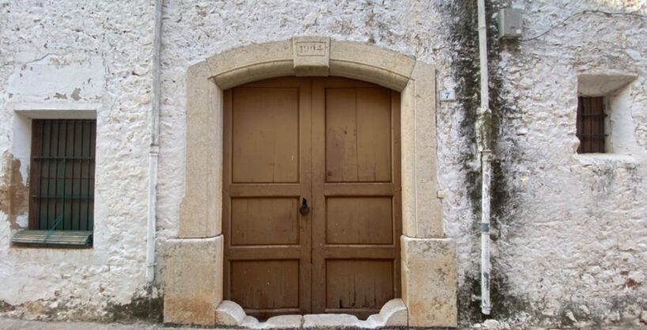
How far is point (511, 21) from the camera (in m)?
3.076
